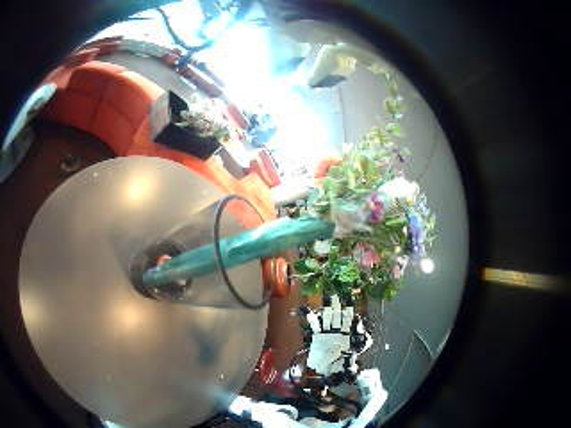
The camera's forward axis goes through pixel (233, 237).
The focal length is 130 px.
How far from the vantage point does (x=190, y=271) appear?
0.104 m

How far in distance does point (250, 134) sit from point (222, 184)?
5.792m

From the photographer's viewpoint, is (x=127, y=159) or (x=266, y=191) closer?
(x=127, y=159)

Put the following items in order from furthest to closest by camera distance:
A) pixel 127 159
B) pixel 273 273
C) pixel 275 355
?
1. pixel 275 355
2. pixel 127 159
3. pixel 273 273

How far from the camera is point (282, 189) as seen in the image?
2.939 metres

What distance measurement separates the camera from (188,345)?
271 mm

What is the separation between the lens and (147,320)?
0.729 feet

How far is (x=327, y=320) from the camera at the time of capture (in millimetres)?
247

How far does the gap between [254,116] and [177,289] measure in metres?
6.613

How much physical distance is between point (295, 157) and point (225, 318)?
647.1cm

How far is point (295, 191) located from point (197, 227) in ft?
10.671

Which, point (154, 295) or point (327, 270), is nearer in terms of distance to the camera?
point (154, 295)

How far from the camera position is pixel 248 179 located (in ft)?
7.702

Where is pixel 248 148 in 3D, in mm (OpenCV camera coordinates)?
(696, -3624, 4802)

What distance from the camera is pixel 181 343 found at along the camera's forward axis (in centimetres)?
25.9

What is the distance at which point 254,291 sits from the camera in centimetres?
14.0

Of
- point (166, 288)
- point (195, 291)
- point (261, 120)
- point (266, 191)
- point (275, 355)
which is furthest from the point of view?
point (261, 120)

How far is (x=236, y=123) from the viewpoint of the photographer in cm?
271.5

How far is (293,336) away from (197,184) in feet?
13.929

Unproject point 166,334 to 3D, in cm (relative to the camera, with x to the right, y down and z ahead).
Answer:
(-14.7, 22.1, 24.2)

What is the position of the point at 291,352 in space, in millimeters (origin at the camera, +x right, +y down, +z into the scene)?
(1601, 3076, 2658)

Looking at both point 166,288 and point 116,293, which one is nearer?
point 166,288

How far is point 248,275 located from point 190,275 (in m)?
0.076
